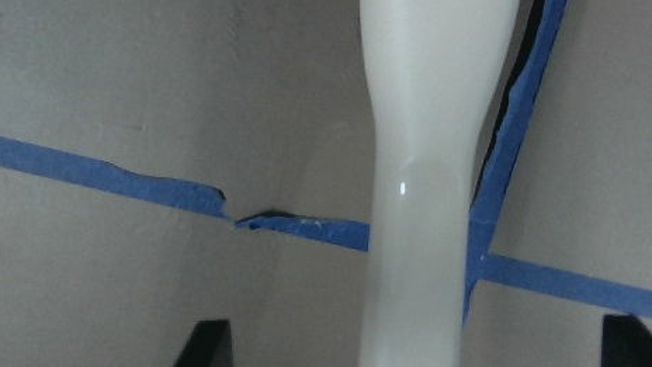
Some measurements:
- Say the move that gets the fingers lined up with the white brush handle seen at (454, 44). Answer in millimetres. Digits only. Use signs: + is right and up.
= 8, 72
